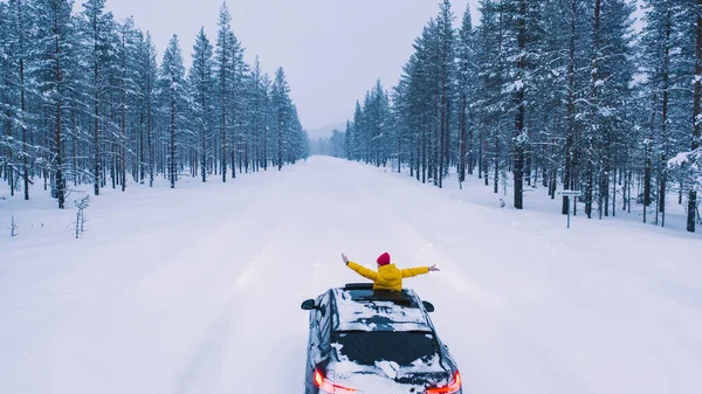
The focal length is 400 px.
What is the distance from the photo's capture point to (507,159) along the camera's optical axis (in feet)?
81.7

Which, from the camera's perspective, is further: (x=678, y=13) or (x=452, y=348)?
(x=678, y=13)

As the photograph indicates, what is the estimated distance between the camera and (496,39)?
31.3 m

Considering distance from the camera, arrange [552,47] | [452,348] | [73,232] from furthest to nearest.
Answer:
[552,47], [73,232], [452,348]

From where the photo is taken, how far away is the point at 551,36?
86.5ft

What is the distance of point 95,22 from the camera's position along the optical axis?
95.2ft

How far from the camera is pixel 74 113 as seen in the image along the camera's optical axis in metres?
29.5

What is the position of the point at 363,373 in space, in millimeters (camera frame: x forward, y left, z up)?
(3650, -113, -1624)

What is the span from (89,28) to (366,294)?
33632 millimetres

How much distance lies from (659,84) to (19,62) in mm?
42557

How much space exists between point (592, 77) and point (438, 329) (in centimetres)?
1903

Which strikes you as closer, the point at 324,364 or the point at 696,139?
the point at 324,364

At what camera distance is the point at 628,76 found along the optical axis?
2817 cm

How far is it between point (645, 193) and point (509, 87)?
1372 centimetres

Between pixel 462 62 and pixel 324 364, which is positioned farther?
pixel 462 62

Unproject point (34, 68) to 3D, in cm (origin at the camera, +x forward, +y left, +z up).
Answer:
(2450, 1952, 794)

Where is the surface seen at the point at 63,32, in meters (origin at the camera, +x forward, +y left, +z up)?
(24.58, 17.77, 10.21)

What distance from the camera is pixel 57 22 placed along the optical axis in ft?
80.3

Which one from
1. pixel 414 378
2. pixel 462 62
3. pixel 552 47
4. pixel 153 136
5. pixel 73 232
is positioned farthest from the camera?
pixel 153 136

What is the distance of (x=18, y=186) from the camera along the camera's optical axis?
34781 millimetres

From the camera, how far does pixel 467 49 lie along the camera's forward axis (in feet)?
128

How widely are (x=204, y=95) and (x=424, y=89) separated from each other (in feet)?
74.6

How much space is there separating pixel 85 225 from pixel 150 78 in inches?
1217
